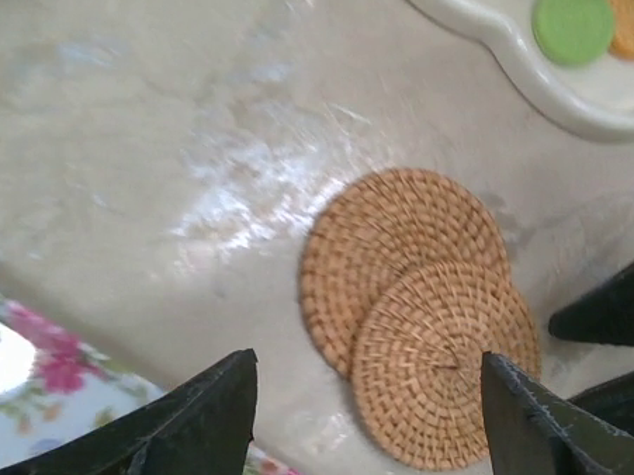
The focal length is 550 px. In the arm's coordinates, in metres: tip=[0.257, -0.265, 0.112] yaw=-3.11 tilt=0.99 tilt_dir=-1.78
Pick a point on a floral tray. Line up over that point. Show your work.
Floral tray: at (24, 388)
Going straight down, the gripper lands at: (296, 352)
Gap right in the image: about -0.100 m
Gap up in the image: about -0.013 m
Image right, in the arm's axes = (cos(yaw), sin(yaw)) = (cos(-3.11), sin(-3.11)) = (-1.000, -0.032)
Image up, in the arm's axes = (-sin(yaw), cos(yaw)) = (0.032, -1.000)
Move = gap right * image right + gap up * image up = -0.100 * (-1.000, -0.032) + (-0.013) * (0.032, -1.000) = (0.100, 0.016) m
New position = tip + move = (0.257, -0.265) + (0.100, 0.016) = (0.357, -0.249) m
Distance to move = sqrt(0.100^2 + 0.016^2) = 0.101 m
Lined up before the move (within 0.02 m)? 0.101 >= 0.02, so no
